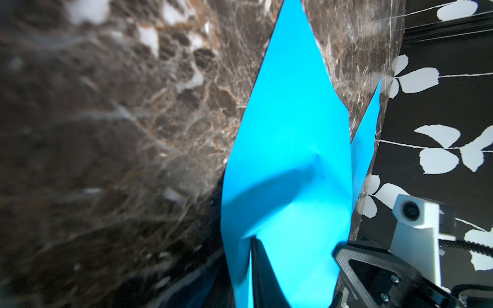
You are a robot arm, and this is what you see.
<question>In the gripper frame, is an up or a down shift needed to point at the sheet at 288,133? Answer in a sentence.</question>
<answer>Move up.</answer>
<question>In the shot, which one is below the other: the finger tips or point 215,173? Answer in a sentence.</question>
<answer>The finger tips appear below point 215,173 in the shot.</answer>
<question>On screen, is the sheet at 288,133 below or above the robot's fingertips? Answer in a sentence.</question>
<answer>In the image, the sheet at 288,133 is above the robot's fingertips.</answer>
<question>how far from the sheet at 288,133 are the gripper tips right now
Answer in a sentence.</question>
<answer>That's about 67 millimetres.</answer>
